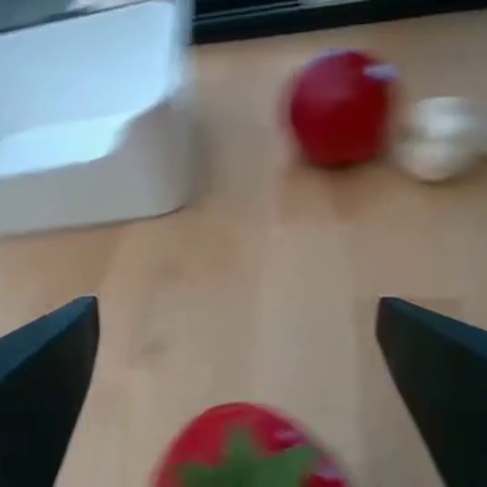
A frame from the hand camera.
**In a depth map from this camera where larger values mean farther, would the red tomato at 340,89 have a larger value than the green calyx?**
Yes.

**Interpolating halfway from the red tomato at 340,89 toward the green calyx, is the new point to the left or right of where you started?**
Left.

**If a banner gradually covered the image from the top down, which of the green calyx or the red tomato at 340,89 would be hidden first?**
The red tomato.

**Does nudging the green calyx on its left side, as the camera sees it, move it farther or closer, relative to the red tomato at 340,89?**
Closer.

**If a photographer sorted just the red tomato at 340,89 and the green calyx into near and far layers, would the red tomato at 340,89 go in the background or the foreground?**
The background.

